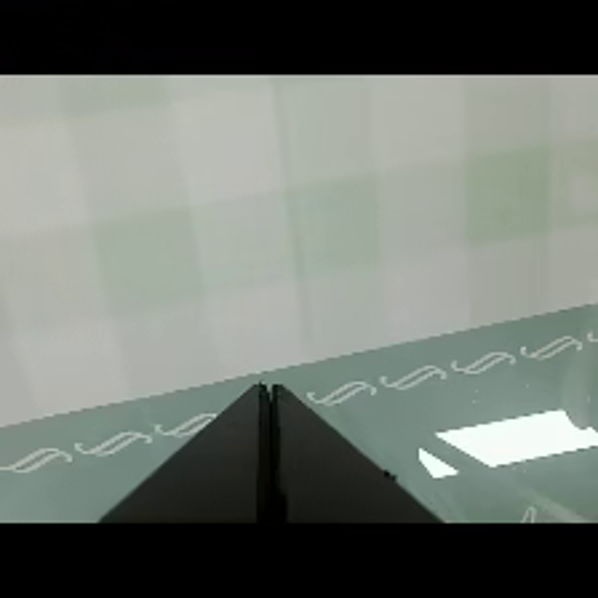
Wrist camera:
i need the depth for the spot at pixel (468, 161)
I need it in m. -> 0.272 m or so.
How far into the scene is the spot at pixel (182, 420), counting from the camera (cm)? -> Maybe 28.7 cm.
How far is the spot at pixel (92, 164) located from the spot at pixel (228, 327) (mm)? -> 87 mm or so.
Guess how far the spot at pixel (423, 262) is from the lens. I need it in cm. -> Depth: 28.4 cm.
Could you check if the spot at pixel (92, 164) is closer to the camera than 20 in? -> Yes
